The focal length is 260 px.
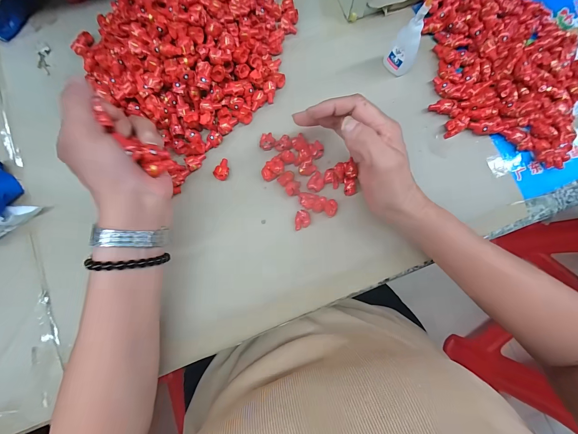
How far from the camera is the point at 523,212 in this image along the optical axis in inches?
12.72

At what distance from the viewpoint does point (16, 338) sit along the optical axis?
0.285 meters

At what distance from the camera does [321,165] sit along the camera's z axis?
324mm

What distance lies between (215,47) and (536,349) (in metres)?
0.459

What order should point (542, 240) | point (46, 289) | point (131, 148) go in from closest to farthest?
point (131, 148)
point (46, 289)
point (542, 240)

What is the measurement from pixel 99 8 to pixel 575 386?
71.6 centimetres

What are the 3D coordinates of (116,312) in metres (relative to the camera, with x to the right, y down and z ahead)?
(-0.144, 0.080, 0.219)

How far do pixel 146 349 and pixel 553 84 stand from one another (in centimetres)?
53.6

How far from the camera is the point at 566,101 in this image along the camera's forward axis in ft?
1.058

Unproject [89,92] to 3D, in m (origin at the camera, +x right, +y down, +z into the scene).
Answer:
(-0.165, -0.103, 0.217)

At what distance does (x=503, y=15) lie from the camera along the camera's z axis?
0.345 metres

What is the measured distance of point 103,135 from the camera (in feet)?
0.694

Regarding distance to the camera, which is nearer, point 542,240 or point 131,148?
point 131,148

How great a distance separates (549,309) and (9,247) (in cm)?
57.7

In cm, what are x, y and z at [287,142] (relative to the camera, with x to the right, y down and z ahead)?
(-0.2, -9.0, 31.6)

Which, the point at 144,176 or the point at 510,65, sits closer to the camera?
the point at 144,176

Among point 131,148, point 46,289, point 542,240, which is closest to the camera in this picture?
point 131,148

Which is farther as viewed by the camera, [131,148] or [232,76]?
[232,76]

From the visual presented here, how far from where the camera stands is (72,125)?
0.666 feet

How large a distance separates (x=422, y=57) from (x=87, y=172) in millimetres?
409

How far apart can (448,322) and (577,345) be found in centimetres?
87.1

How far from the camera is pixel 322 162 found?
0.324 m

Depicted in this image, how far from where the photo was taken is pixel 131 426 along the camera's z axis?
0.727 ft
